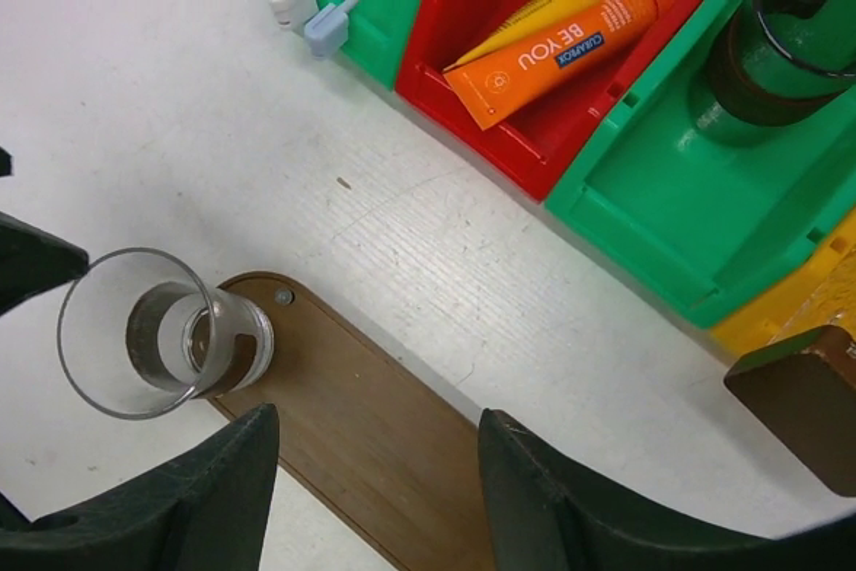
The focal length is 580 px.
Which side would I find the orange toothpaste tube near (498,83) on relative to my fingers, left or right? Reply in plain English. In this image, the orange toothpaste tube near (498,83) sits on the gripper's right.
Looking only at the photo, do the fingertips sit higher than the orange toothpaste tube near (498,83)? No.
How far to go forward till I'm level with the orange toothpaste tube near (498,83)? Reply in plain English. Along the tool axis, the orange toothpaste tube near (498,83) sits beyond the tool tip by 10.0 in.
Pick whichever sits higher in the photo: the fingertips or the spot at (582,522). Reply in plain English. The fingertips are higher in the photo.
